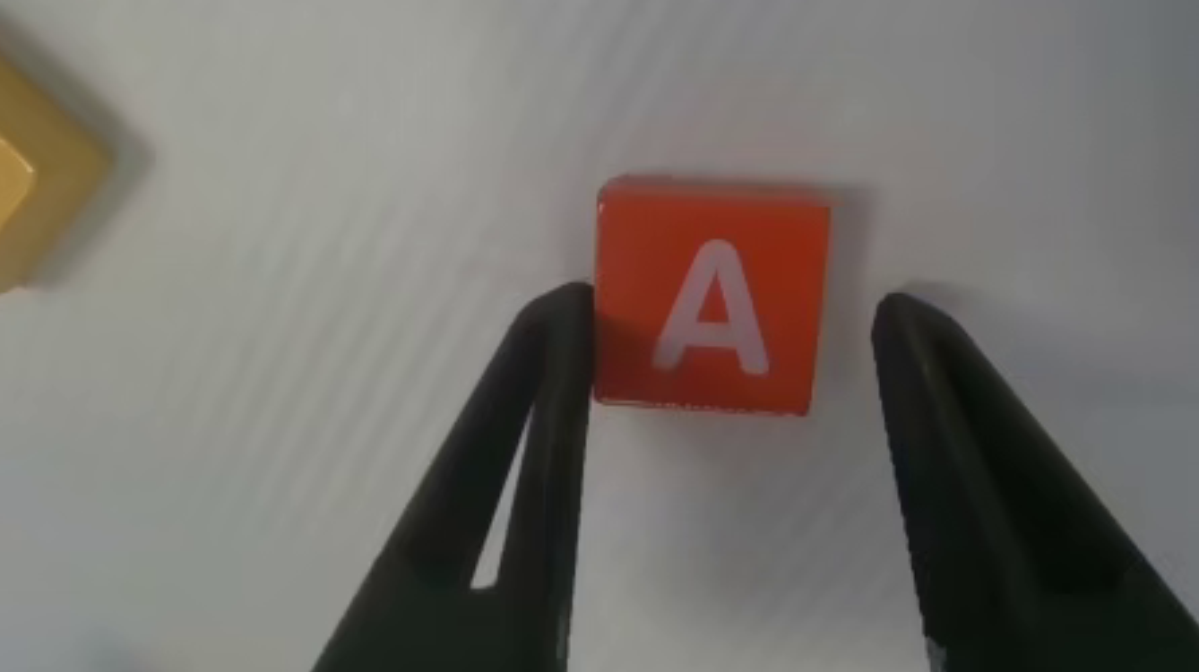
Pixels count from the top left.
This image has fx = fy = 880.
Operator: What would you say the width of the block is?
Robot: 3.0 cm
